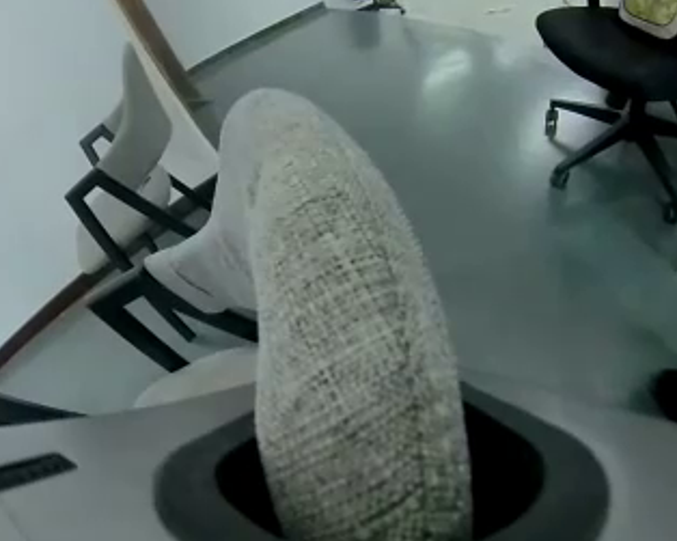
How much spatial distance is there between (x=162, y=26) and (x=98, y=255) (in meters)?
3.474

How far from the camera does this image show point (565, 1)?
205.8 cm

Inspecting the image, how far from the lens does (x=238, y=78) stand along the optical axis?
2.578 m

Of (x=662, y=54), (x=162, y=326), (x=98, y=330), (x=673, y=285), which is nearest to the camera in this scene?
(x=662, y=54)

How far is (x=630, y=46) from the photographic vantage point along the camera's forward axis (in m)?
0.483

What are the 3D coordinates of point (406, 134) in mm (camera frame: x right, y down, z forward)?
(293, -598, 1324)

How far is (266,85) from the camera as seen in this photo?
226.1cm

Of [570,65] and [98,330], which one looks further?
[98,330]

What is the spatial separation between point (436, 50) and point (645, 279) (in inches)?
71.76

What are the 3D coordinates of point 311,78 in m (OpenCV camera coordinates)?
(-0.224, -1.330, 2.038)

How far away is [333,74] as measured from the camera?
196.9 cm

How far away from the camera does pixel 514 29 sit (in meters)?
2.008

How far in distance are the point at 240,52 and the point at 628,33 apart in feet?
12.239

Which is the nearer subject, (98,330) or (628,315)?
(628,315)

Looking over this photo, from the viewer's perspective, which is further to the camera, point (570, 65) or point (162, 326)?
point (162, 326)

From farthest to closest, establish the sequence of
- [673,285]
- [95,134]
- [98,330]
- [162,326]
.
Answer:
[98,330], [162,326], [95,134], [673,285]

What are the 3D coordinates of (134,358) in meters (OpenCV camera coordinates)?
(-0.813, 0.369, 1.234)

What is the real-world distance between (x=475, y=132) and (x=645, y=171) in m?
0.677

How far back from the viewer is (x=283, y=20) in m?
3.227

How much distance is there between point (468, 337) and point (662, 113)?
3.313ft

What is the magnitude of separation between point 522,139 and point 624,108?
419 millimetres

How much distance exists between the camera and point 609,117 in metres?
0.778

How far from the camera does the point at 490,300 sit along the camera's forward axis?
0.817 metres
